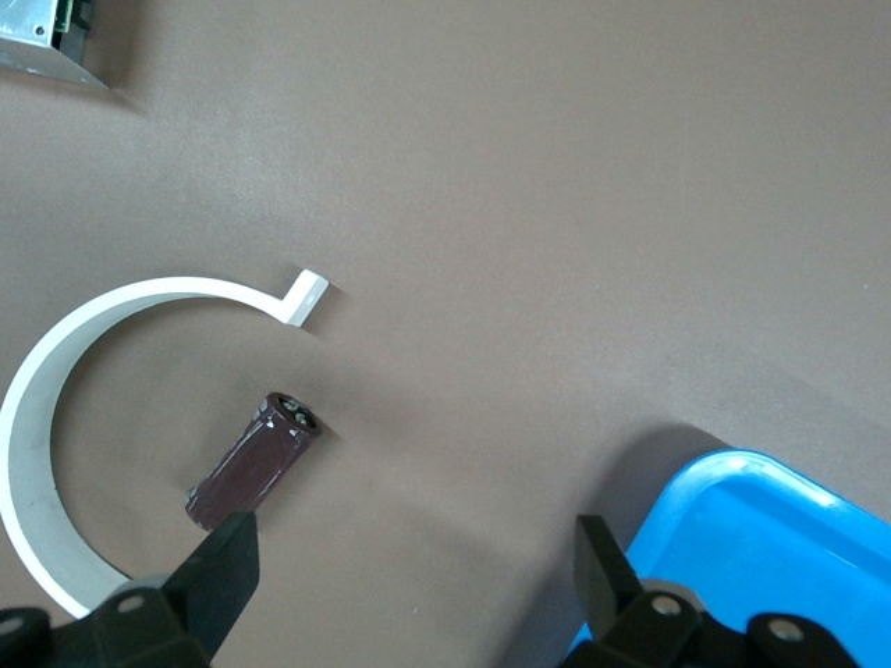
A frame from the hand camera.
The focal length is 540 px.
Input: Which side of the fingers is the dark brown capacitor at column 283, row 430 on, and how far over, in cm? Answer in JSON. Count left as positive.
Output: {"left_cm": 6.0}
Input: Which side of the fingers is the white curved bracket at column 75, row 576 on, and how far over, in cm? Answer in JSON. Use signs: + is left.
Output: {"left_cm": 15.7}
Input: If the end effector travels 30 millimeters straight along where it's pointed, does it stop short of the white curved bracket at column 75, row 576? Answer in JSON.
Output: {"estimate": true}
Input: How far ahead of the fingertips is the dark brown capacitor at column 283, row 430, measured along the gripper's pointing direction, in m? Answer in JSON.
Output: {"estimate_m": 0.064}
